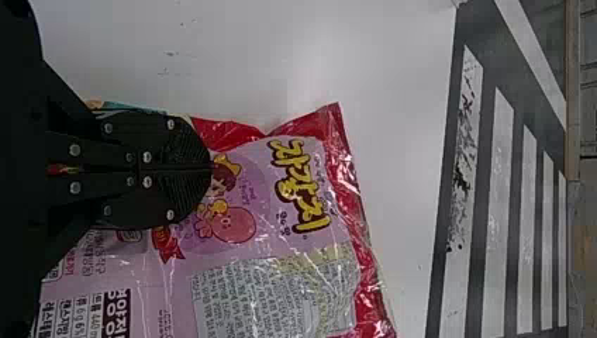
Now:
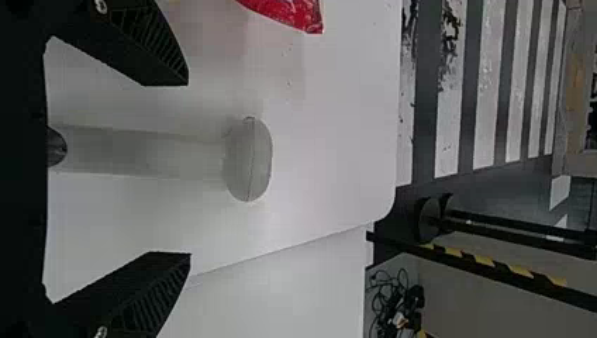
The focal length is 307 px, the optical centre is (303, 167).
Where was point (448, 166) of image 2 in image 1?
[456, 335]
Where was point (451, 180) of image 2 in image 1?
out of view
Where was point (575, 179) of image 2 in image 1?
out of view
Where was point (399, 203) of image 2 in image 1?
out of view
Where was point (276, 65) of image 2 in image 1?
out of view
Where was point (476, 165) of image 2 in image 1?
[485, 335]
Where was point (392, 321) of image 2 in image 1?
out of view
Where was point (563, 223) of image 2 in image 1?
out of view
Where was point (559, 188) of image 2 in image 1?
out of view
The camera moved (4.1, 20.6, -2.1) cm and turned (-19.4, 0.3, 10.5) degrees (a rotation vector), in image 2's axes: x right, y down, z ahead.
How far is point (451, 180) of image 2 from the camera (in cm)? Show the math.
In image 1: out of view, so can't triangulate
Depth by eye ~ 242.7 cm
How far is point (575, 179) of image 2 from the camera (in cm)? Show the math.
In image 1: out of view, so can't triangulate
Depth by eye ~ 685.3 cm
